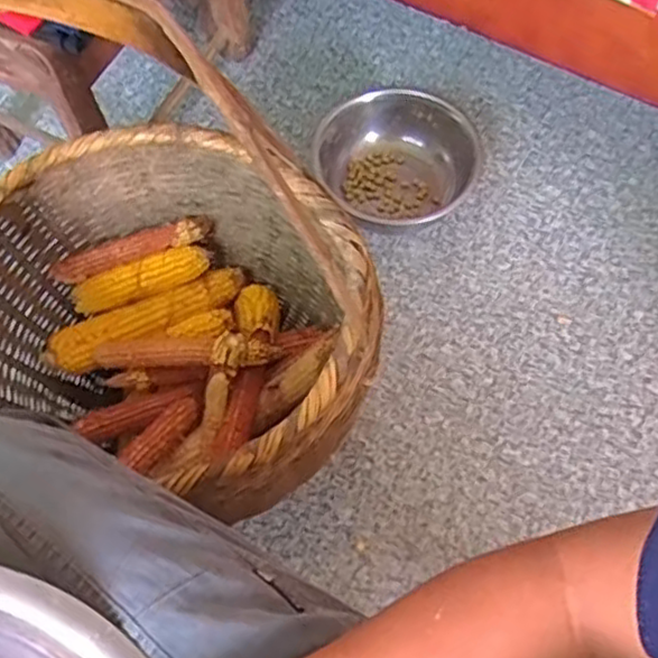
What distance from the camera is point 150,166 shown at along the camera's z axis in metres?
0.795

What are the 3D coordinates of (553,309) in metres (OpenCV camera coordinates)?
(0.296, -0.025, 0.971)

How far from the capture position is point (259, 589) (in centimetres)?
43.0

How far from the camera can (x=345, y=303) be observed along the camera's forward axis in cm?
58.8

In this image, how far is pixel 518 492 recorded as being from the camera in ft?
2.843

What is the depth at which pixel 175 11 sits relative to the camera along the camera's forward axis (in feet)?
3.930

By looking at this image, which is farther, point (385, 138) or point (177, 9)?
point (177, 9)

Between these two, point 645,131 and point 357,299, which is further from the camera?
point 645,131

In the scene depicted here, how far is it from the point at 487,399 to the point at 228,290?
1.143 ft

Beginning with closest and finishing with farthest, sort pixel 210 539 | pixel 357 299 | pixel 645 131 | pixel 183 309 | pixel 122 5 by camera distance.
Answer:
pixel 122 5, pixel 210 539, pixel 357 299, pixel 183 309, pixel 645 131

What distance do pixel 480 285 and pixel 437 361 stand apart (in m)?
0.129

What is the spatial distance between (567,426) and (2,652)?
68.5 cm

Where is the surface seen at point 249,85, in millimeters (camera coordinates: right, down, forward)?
(-125, -381, 1135)

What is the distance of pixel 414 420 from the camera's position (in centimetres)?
90.8

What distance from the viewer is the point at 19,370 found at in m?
0.801

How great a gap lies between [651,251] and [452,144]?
0.308 m

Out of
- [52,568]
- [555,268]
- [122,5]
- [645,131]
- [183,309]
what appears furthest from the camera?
[645,131]

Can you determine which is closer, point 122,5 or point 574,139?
point 122,5

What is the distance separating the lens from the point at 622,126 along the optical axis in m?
1.106

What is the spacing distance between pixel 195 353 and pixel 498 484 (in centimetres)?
38.9

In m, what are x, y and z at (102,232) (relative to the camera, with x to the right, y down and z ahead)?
(-0.266, -0.113, 0.850)

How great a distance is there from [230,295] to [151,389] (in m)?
0.150

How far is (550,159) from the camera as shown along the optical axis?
1.070 meters
